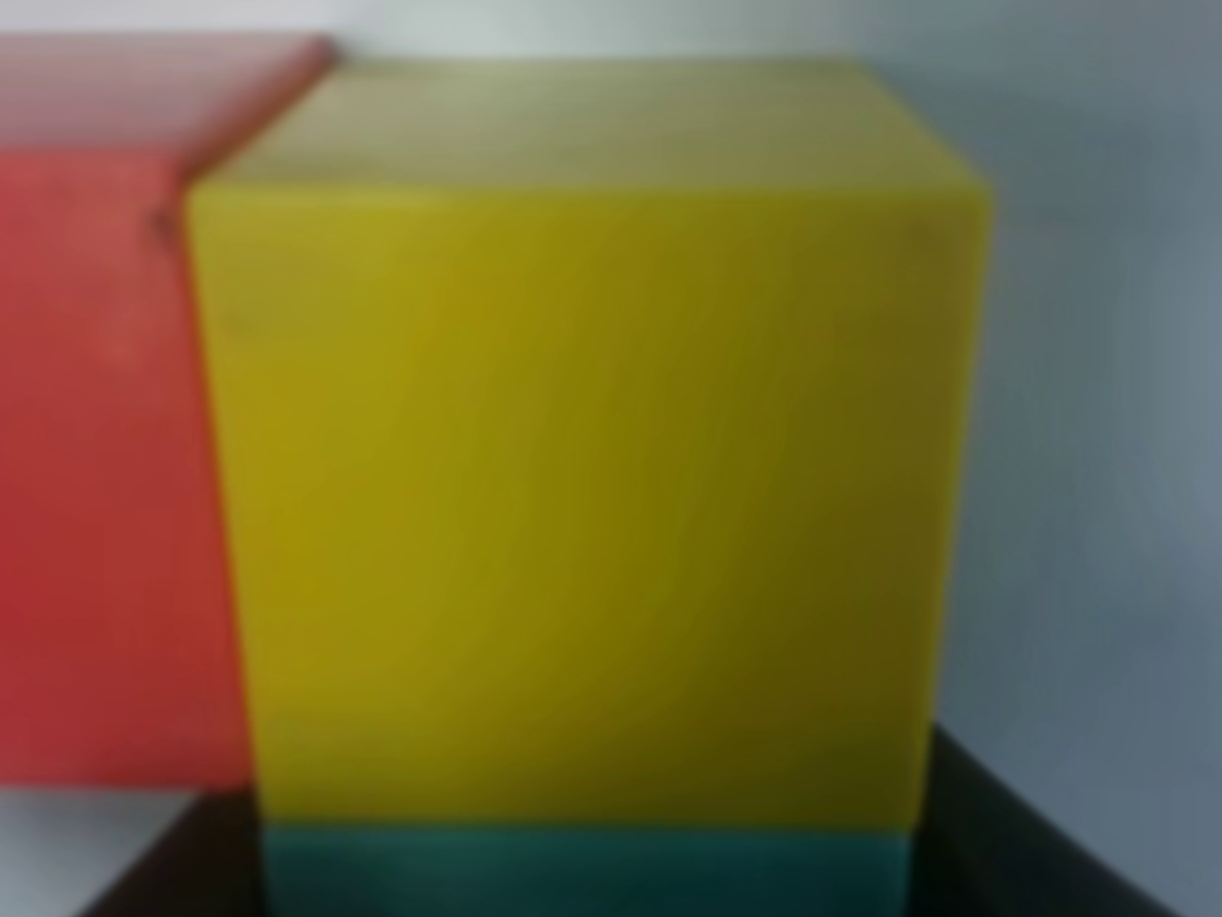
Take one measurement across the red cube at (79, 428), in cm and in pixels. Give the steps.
Real size ~ 5.5 cm
Edge pixels: (79, 38), (79, 787)
Size in pixels = 787 - 38 = 749 px
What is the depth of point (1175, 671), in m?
0.122
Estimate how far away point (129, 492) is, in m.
0.081
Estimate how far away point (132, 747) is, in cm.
9.0
